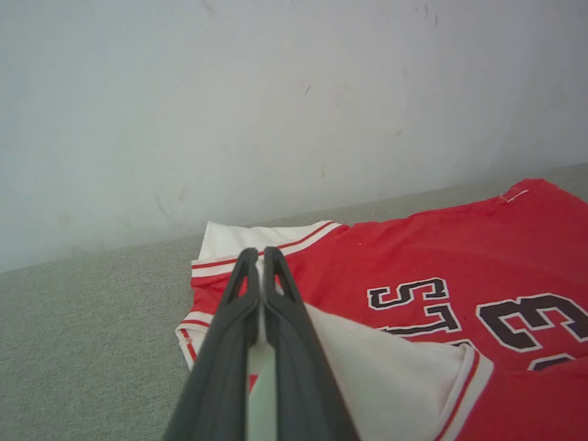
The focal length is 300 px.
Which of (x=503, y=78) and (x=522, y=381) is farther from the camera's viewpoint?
(x=503, y=78)

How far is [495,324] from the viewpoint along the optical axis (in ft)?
0.754

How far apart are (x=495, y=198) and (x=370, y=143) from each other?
0.196 meters

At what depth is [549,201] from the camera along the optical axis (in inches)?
13.66

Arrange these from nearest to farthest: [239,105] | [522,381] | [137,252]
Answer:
[522,381] < [137,252] < [239,105]

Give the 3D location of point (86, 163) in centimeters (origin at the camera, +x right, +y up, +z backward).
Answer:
(-29.3, 8.1, -39.9)

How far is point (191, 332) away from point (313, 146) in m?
0.328

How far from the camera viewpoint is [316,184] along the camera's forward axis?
0.514m

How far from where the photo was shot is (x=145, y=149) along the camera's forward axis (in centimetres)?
40.9

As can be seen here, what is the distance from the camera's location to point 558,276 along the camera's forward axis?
0.269m

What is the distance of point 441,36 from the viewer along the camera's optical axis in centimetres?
42.1

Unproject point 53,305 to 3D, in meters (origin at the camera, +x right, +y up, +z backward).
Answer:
(-0.246, -0.087, -0.287)

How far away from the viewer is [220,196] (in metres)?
0.484

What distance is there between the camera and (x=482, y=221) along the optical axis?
1.133 feet

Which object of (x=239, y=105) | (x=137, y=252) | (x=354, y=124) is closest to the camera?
(x=137, y=252)

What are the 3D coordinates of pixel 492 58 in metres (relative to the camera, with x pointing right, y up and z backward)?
(0.299, 0.245, -0.459)

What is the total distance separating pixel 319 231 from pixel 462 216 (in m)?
0.165

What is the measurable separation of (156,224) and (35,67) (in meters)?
0.263

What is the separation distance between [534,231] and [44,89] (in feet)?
1.901

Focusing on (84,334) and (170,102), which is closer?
(84,334)

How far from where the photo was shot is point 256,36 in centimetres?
36.4

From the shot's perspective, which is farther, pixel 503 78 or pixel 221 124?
pixel 503 78

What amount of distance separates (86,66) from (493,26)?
55.0 centimetres
